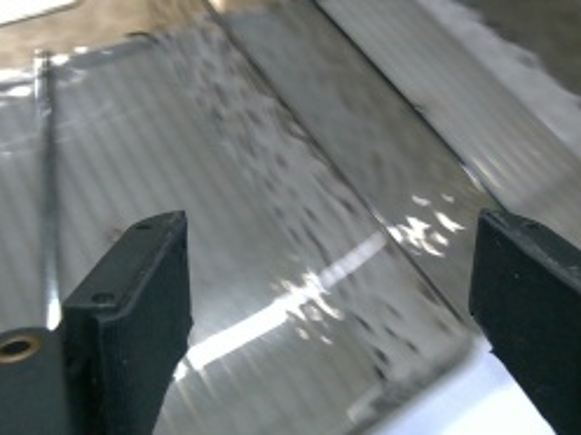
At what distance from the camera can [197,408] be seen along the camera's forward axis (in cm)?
20.8

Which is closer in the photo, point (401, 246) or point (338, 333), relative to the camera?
point (401, 246)

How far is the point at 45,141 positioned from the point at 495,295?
9.55 inches

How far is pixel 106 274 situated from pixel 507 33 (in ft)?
1.079

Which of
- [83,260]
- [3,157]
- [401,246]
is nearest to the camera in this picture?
[401,246]

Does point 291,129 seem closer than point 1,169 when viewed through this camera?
Yes

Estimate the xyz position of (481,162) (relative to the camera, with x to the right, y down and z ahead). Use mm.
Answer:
(115, -33, 304)

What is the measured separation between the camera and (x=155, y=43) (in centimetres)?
31.1

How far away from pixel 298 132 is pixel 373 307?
7.8cm

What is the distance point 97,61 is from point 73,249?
124 mm

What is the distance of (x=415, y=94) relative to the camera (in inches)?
12.86

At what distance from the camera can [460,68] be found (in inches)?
13.65

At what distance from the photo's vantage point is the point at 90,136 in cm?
26.9

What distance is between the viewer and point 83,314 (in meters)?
0.068

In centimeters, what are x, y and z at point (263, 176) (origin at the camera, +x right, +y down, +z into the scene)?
(-1.3, -2.0, 25.2)

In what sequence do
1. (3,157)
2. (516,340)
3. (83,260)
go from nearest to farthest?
(516,340) → (83,260) → (3,157)

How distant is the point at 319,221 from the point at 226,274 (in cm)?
5.4

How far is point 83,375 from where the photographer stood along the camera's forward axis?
0.067 meters

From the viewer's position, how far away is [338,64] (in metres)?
0.244

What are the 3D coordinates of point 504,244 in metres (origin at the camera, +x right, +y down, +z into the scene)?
(0.038, 0.005, 0.089)

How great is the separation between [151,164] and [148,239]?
0.607 ft

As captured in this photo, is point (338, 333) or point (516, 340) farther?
point (338, 333)

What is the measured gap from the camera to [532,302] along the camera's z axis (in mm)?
82
